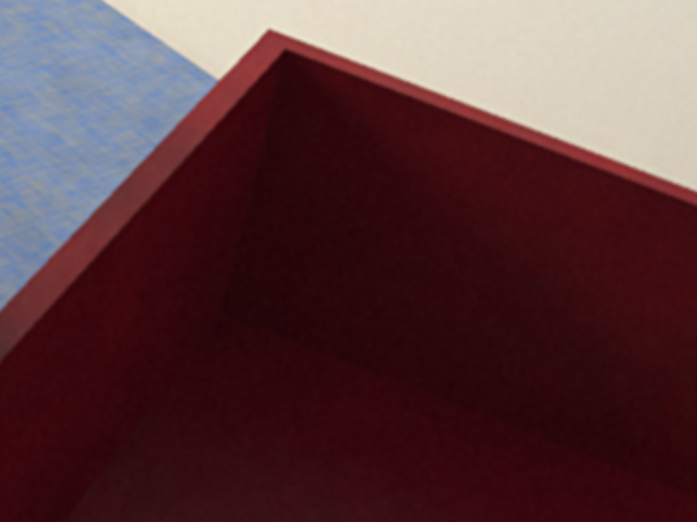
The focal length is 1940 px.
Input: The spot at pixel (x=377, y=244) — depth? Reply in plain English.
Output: Somewhere near 40.2 inches.
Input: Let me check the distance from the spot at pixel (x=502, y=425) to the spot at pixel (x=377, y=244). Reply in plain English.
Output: Approximately 4.8 inches.
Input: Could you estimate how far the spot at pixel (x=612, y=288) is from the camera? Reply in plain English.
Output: Estimated at 39.0 inches.
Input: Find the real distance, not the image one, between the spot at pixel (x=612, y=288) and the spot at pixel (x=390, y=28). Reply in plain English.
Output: Just about 17.4 inches.
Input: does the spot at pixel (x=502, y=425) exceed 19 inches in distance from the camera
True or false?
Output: true
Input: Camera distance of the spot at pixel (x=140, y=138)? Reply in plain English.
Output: The depth is 47.7 inches.
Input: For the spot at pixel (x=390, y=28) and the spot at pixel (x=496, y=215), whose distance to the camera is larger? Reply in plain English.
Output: The spot at pixel (x=390, y=28) is further away.
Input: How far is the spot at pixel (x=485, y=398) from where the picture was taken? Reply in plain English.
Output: Close to 41.2 inches.
